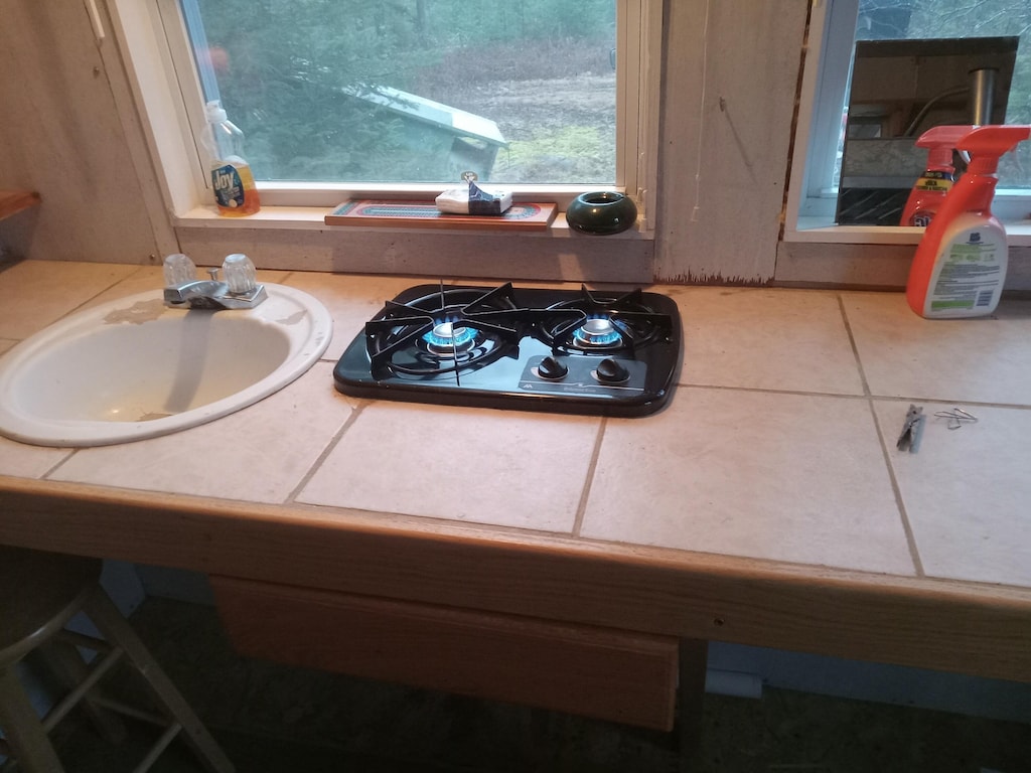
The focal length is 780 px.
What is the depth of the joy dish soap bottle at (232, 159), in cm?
134.5
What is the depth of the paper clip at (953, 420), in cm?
87.1
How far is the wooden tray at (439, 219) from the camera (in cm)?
124.6
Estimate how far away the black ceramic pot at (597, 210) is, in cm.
111.2
